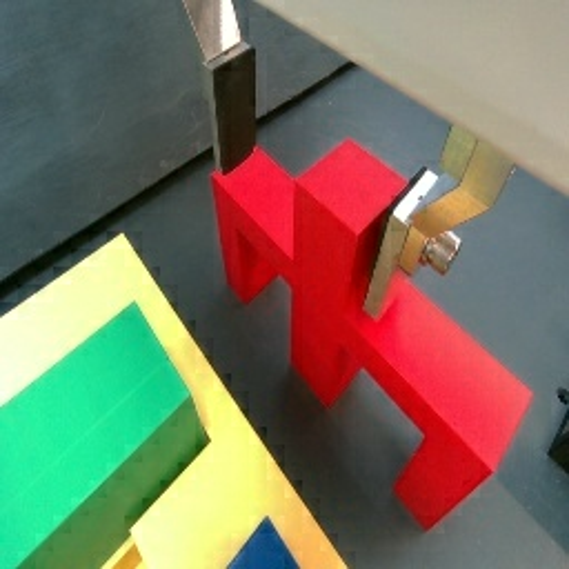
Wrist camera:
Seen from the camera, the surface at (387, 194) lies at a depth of 5 inches.
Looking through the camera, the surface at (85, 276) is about 7 inches away.
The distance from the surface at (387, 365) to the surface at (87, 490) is 4 inches.
